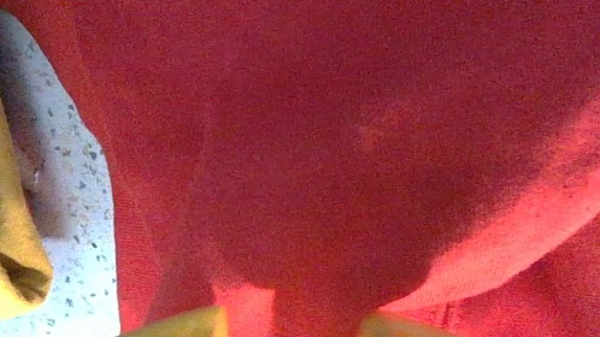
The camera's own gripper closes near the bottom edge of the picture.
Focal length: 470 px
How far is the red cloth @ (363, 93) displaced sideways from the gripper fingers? My estimate is 0.5 in right.
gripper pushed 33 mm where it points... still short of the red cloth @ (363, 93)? no
